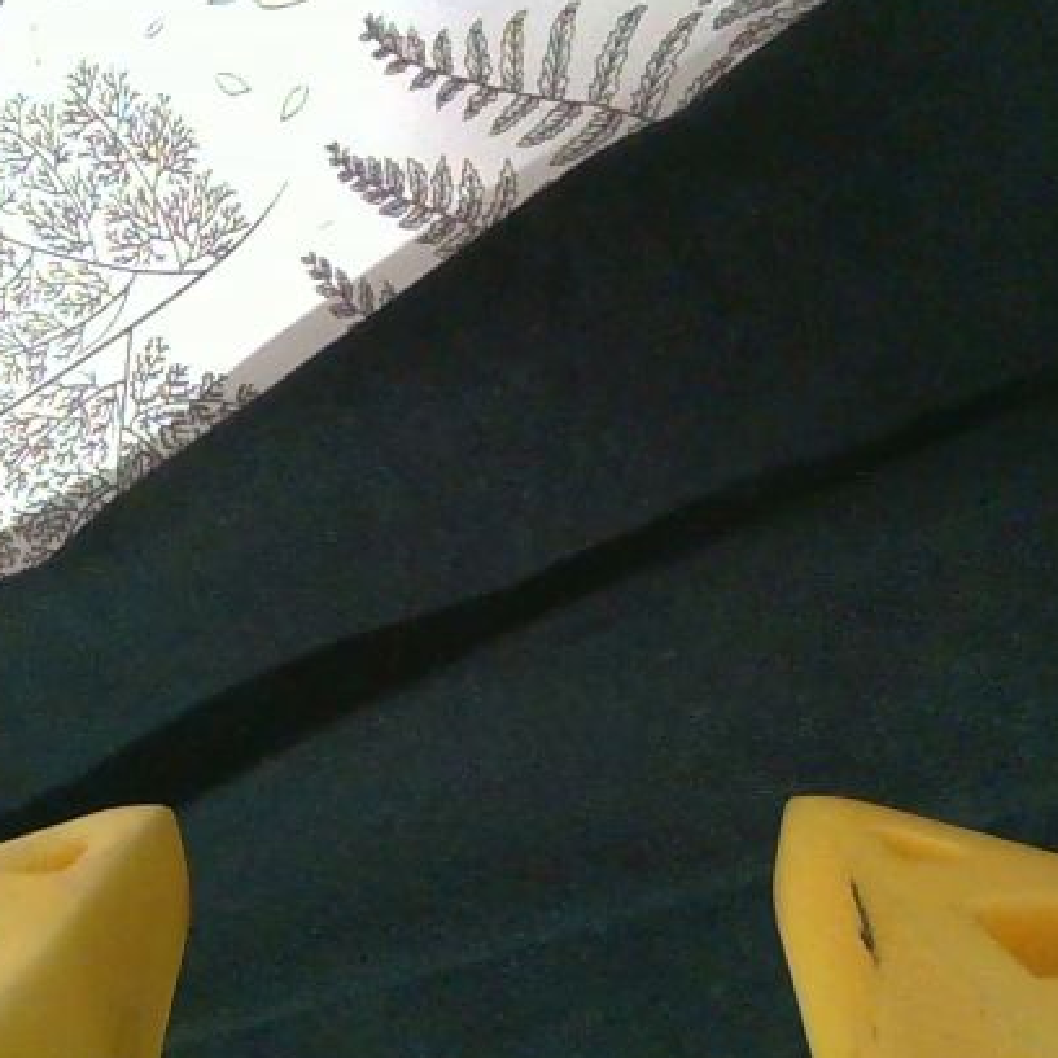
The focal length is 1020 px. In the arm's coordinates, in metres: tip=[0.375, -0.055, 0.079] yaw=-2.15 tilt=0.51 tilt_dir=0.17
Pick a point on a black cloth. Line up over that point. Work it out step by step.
Black cloth: pixel (799, 442)
Where the gripper would land: (621, 677)
Error right in the picture ≈ 0.025 m
Error up in the picture ≈ 0.035 m
Picture right, in the arm's axes = (cos(yaw), sin(yaw)) = (cos(-2.15), sin(-2.15)) = (-0.547, -0.837)
Picture up, in the arm's axes = (-sin(yaw), cos(yaw)) = (0.837, -0.547)
Move = error right × picture right + error up × picture up = 0.025 × (-0.547, -0.837) + 0.035 × (0.837, -0.547) = (0.016, -0.040) m
New position = tip + move = (0.375, -0.055) + (0.016, -0.040) = (0.391, -0.095) m
Length of the move = √(0.016² + (-0.040)²) = 0.043 m
Lined up to begin with (within 0.02 m)? 0.043 ≥ 0.02, so no
